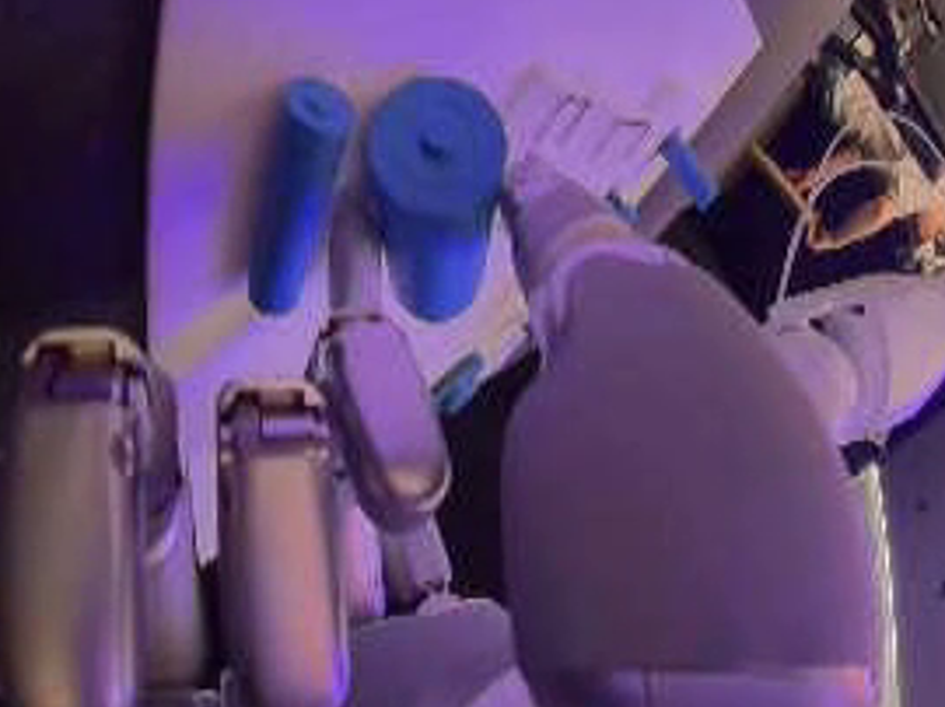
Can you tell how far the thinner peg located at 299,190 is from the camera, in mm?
Its depth is about 92 mm.

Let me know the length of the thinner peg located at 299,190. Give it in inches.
My estimate is 2.0 in.

